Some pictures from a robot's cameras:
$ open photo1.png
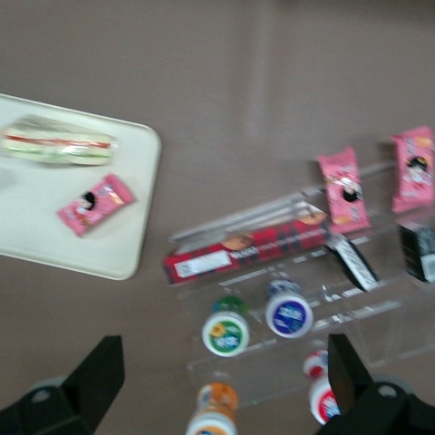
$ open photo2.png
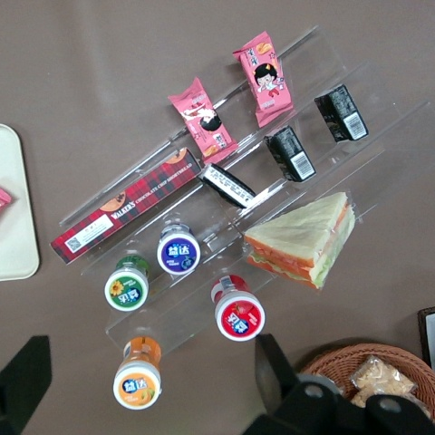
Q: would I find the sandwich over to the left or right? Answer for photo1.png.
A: Left
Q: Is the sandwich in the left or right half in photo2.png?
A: Right
